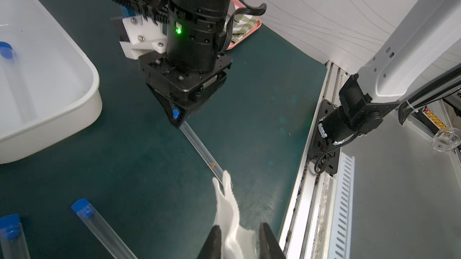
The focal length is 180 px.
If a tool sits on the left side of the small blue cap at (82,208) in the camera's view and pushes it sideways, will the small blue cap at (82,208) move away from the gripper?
no

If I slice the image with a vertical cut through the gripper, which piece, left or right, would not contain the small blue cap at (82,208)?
right

